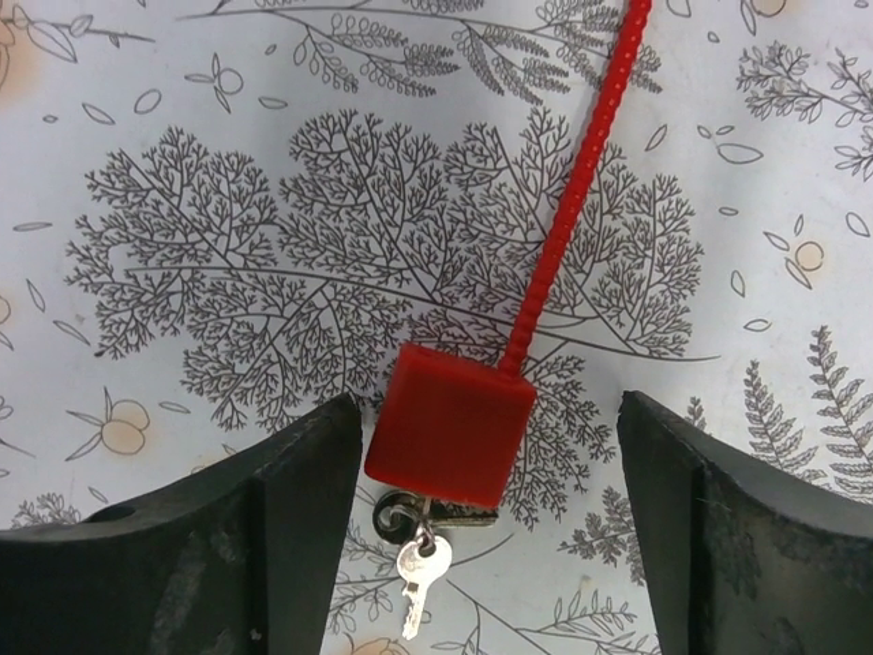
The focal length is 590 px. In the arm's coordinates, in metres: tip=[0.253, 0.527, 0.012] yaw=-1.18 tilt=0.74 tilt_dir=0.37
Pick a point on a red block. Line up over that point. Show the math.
Red block: pixel (456, 408)
Going straight down, the gripper lands at: (489, 406)
Error right in the image ~ -0.007 m
Error up in the image ~ 0.004 m
Image right, in the arm's axes = (cos(yaw), sin(yaw)) = (cos(-1.18), sin(-1.18)) = (0.381, -0.925)
Image up, in the arm's axes = (-sin(yaw), cos(yaw)) = (0.925, 0.381)
Move = error right * image right + error up * image up = -0.007 * (0.381, -0.925) + 0.004 * (0.925, 0.381) = (0.001, 0.008) m
Goal = tip + move = (0.253, 0.527) + (0.001, 0.008) = (0.254, 0.535) m
Length of the move = sqrt(0.001**2 + 0.008**2) = 0.008 m
Lined up already (within 0.02 m)? 0.008 < 0.02, so yes
